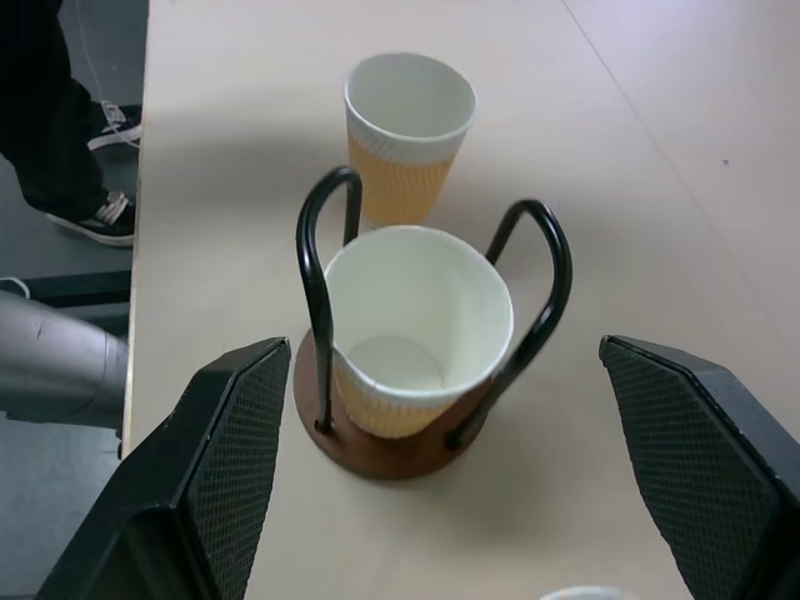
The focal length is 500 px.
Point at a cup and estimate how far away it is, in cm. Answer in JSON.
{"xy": [409, 105], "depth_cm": 29.4}
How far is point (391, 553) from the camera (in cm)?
22.9
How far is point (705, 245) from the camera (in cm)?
36.0
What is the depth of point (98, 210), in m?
1.138
